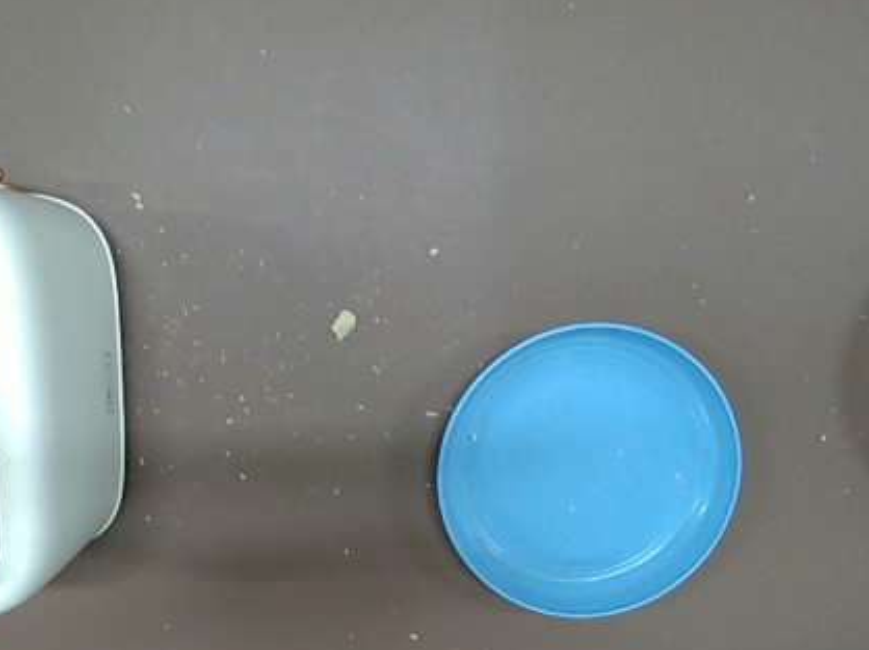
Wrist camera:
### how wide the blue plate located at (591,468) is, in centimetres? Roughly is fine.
20

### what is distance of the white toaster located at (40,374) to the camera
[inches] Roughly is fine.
16

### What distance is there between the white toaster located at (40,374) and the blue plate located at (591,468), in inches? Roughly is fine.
14

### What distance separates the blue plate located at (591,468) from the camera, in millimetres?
541

